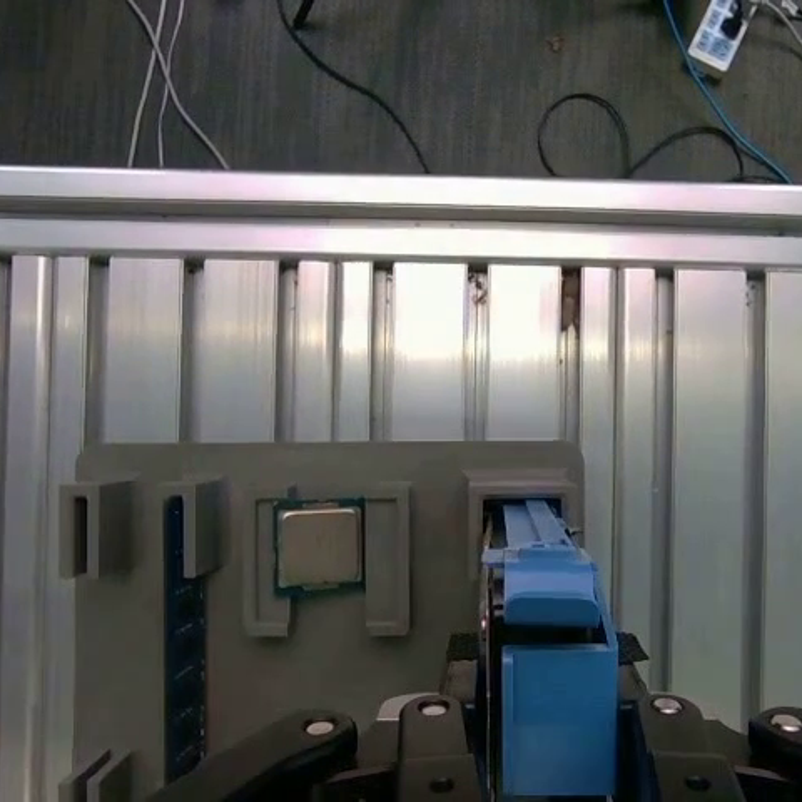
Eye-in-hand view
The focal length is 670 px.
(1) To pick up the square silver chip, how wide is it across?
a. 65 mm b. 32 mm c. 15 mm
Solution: b
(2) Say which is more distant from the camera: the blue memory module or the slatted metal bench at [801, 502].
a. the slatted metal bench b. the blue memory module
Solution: a
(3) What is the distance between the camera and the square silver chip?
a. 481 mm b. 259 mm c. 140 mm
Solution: b
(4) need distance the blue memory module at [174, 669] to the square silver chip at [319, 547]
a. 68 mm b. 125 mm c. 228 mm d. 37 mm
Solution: a
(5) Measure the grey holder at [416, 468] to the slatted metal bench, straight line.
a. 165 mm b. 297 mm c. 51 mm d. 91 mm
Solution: a
